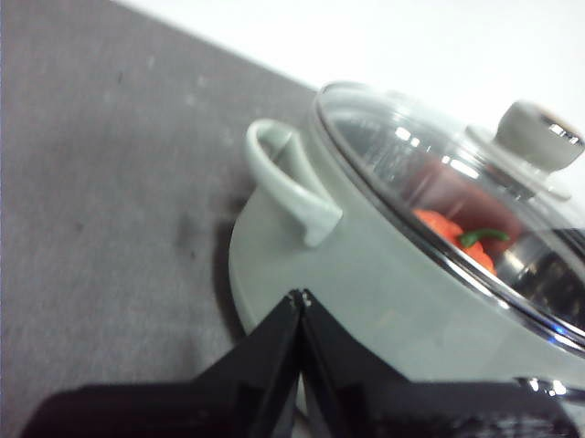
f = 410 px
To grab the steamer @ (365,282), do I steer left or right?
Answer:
Right.
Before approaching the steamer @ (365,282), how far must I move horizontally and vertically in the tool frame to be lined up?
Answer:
Right 3.0 cm, then down 2.1 cm.
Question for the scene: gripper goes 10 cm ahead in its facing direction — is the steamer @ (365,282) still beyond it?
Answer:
Nope.
